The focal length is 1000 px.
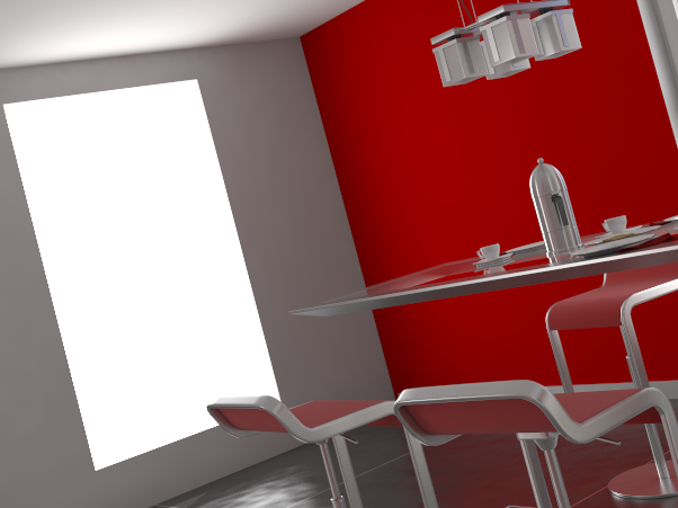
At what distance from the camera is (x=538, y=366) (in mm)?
5822

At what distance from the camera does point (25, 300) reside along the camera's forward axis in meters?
5.35

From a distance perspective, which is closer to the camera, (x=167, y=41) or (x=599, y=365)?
(x=599, y=365)

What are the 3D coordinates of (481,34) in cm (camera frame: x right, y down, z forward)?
(44, -69, 315)

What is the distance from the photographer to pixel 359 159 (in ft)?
21.6

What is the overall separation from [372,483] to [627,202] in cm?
190

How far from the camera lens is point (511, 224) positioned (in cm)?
574

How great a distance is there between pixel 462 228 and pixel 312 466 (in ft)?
5.44

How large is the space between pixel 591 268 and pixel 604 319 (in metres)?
1.25

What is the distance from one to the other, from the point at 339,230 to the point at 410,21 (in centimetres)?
151

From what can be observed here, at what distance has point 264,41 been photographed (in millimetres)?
6607

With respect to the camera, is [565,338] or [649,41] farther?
[565,338]

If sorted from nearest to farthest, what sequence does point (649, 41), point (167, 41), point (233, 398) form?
point (233, 398)
point (649, 41)
point (167, 41)

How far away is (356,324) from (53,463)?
227 cm

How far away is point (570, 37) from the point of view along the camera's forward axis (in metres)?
3.02

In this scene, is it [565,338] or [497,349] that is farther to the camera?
[497,349]

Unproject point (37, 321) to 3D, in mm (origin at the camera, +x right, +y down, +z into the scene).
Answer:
(-1651, 372, 5381)

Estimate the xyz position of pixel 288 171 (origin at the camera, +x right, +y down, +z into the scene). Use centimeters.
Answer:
(-33, -54, 658)

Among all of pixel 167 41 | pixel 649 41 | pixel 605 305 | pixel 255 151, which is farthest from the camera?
pixel 255 151

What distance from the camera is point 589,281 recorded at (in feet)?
17.8

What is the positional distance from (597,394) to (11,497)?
12.6 feet

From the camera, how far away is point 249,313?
6.35 m

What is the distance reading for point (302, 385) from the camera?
639 centimetres
